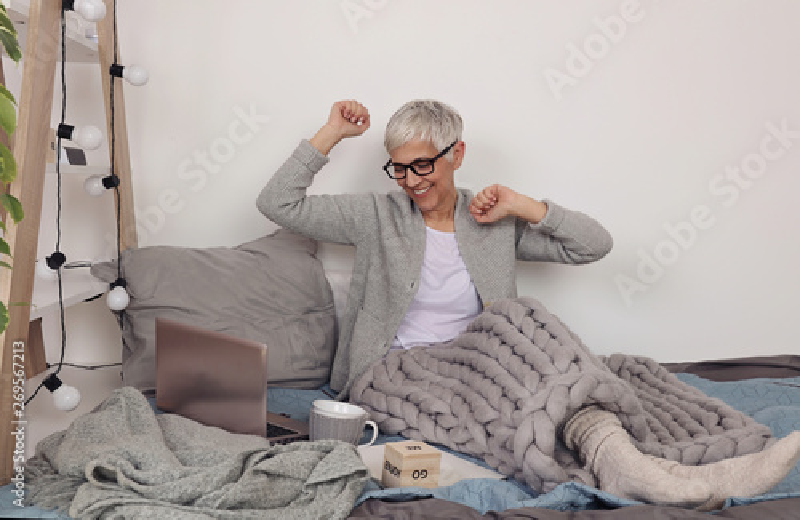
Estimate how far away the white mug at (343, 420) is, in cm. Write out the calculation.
Opposite edges: (309, 418), (377, 427)
Physical size ≈ 13.3 cm
Size in the image = √((377 − 309)² + (427 − 418)²) = 69 px
Focal length ≈ 790 px
Depth = focal length × physical size ÷ size in the image = 790 × 13.3 ÷ 69 = 152.3 cm
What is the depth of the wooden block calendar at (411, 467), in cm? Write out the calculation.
Opposite edges: (382, 464), (440, 464)
Physical size ≈ 10.3 cm
Size in the image = 440 − 382 = 58 px
Depth = focal length × physical size ÷ size in the image = 790 × 10.3 ÷ 58 = 140.3 cm
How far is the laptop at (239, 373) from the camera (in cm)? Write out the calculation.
Opposite edges: (155, 388), (306, 427)
Physical size ≈ 31.2 cm
Size in the image = √((306 − 155)² + (427 − 388)²) = 156 px
Depth = focal length × physical size ÷ size in the image = 790 × 31.2 ÷ 156 = 158.0 cm
